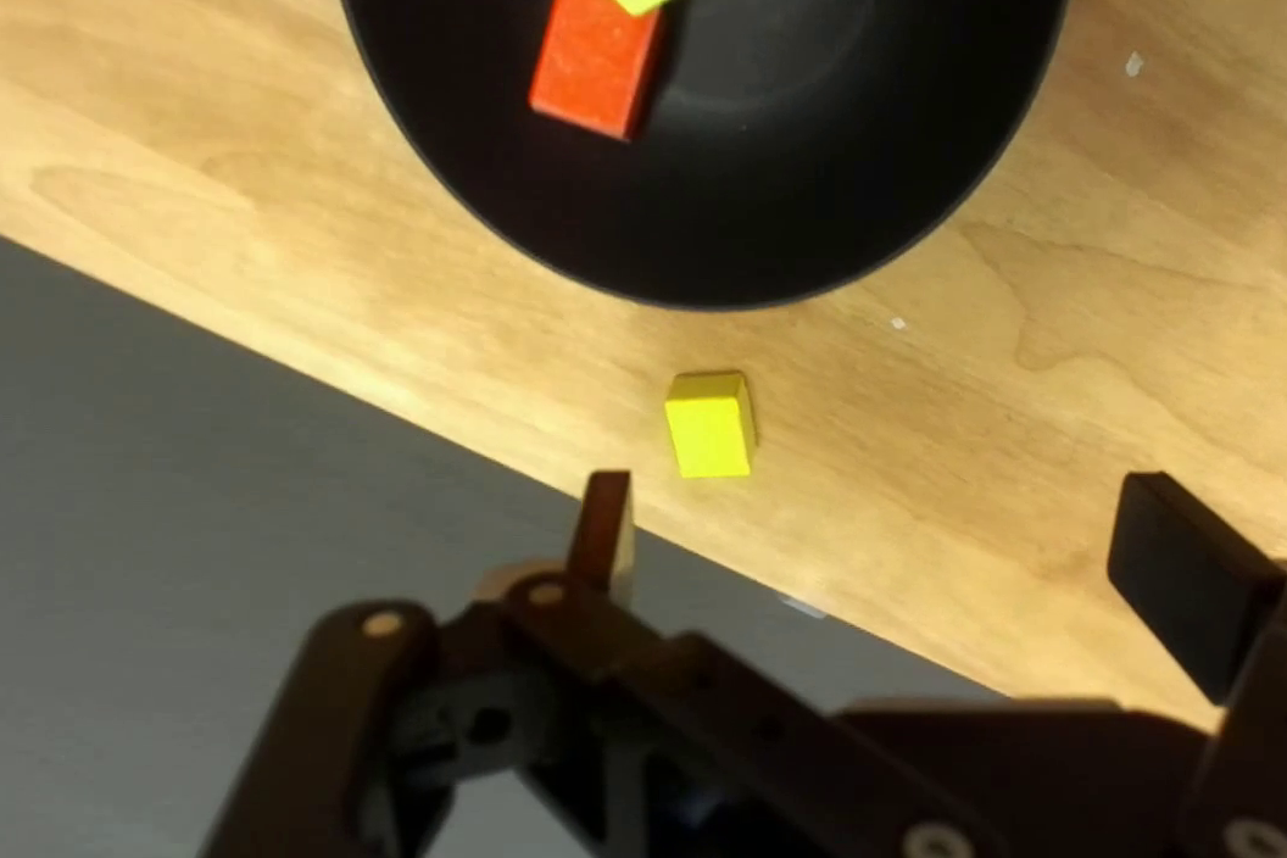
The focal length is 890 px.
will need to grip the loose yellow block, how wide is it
0.033 m.
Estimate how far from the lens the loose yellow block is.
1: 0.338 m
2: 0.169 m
1
